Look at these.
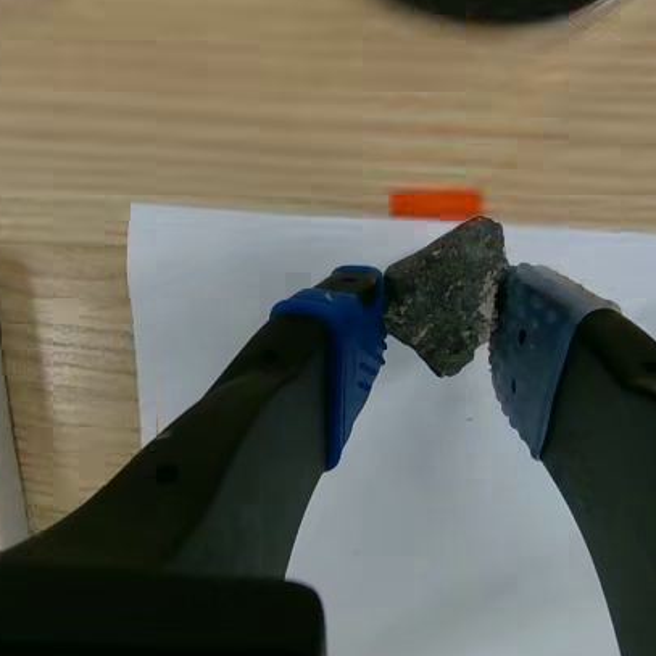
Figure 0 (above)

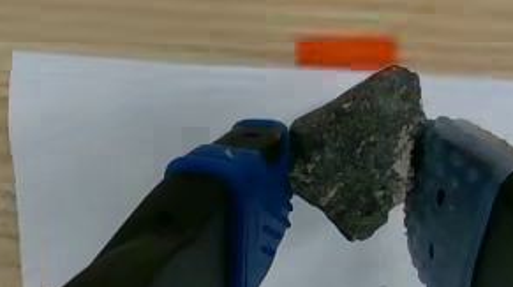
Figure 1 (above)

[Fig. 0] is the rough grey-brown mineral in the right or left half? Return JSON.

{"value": "right"}

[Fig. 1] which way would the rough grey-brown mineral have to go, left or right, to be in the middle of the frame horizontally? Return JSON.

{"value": "left"}

